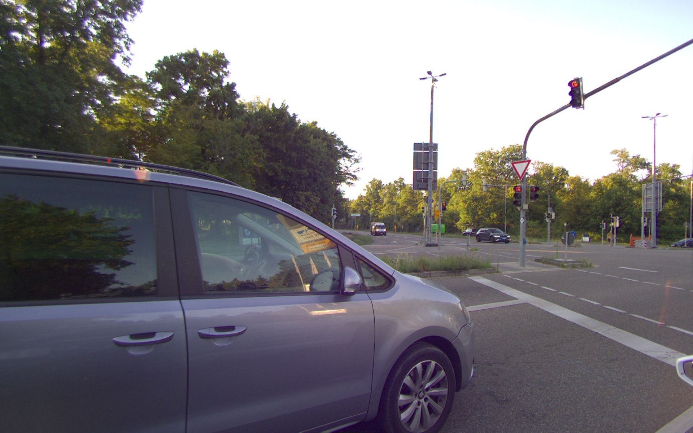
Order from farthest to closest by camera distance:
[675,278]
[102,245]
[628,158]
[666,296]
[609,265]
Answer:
[628,158]
[609,265]
[675,278]
[666,296]
[102,245]

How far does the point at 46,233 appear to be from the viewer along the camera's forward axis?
1442 millimetres

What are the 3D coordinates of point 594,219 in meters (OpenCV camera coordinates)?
(40.26, 0.13, 58.30)

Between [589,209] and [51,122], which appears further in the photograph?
[589,209]

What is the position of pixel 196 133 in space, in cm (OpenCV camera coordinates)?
(-1268, -683, 2943)

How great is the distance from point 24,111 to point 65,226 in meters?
20.5

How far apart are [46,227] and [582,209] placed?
73140 millimetres

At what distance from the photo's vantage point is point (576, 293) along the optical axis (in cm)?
771

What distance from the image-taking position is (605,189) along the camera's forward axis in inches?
2287

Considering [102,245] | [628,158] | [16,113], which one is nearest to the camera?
[102,245]

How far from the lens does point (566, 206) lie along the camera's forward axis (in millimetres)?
62895

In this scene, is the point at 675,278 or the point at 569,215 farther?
the point at 569,215

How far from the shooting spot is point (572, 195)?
63094 mm

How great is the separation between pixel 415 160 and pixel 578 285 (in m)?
24.1

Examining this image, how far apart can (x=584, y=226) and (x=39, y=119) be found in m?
71.3

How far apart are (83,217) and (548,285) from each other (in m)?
9.56

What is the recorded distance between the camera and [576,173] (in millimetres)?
64847

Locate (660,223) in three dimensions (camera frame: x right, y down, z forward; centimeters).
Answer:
(5249, 68, 5996)

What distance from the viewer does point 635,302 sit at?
23.0 feet

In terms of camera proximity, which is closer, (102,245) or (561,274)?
(102,245)

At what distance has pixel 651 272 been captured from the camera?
38.8 feet

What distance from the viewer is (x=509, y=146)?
250 ft

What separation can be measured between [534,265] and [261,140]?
2829 centimetres
